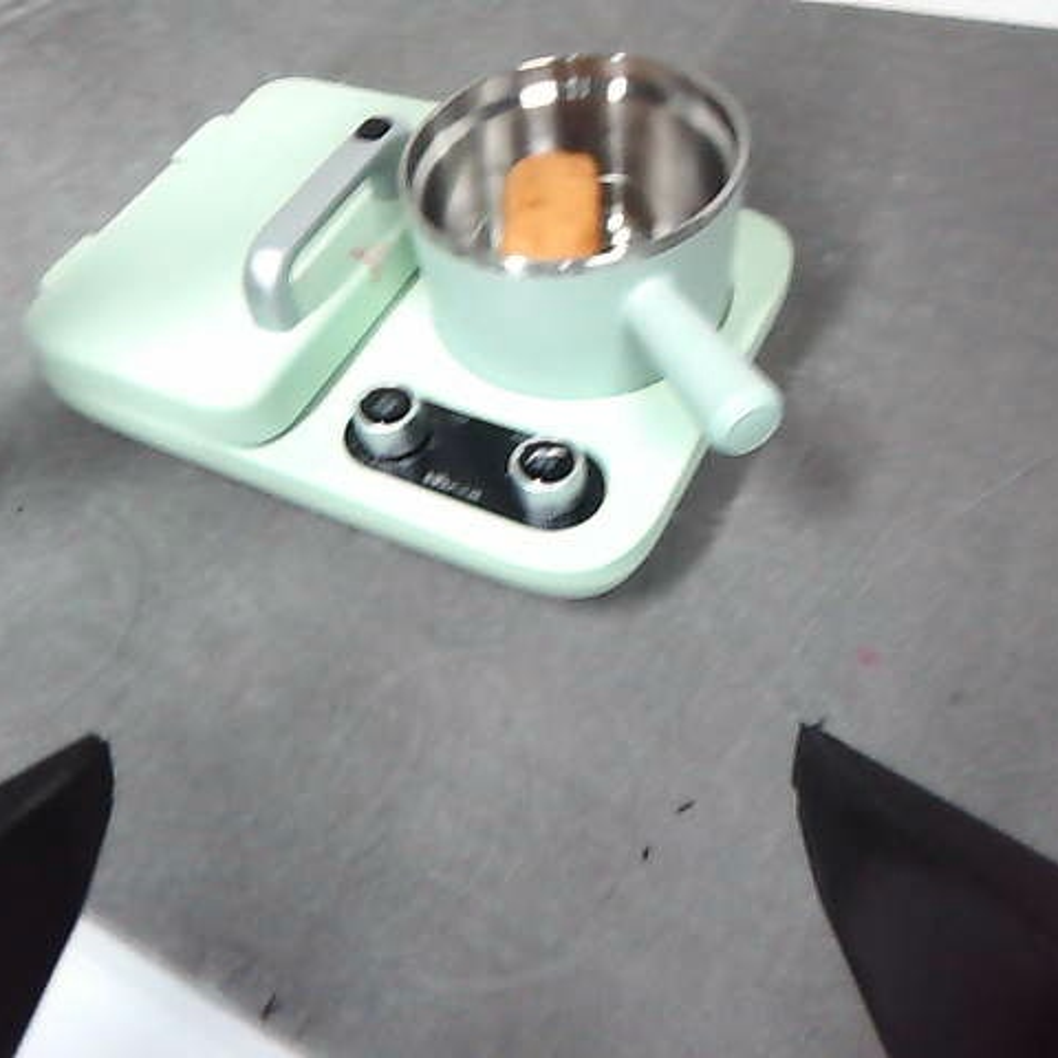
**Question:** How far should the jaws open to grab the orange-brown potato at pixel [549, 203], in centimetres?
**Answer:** Approximately 4.4 centimetres.

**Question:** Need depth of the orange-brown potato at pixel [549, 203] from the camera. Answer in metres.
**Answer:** The depth is 0.439 metres.

